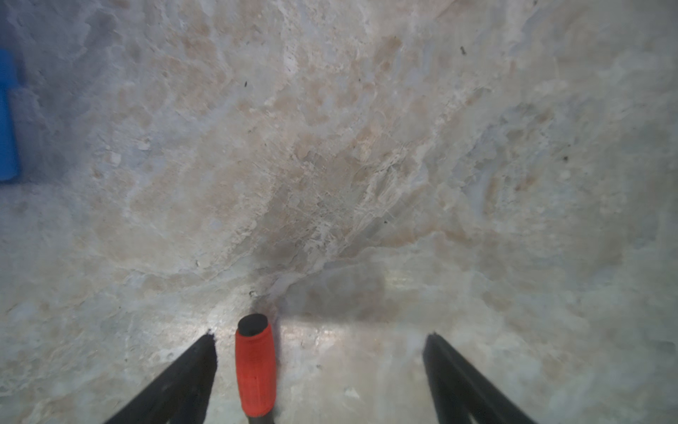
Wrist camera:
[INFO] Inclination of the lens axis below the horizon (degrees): 84
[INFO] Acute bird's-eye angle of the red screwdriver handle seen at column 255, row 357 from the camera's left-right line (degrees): 89
